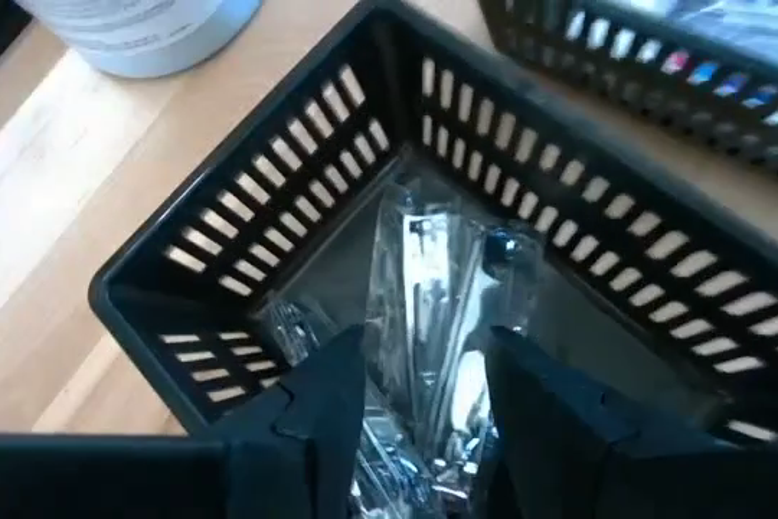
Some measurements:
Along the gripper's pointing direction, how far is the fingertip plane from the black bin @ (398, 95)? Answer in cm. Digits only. 5.5
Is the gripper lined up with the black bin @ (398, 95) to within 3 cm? no
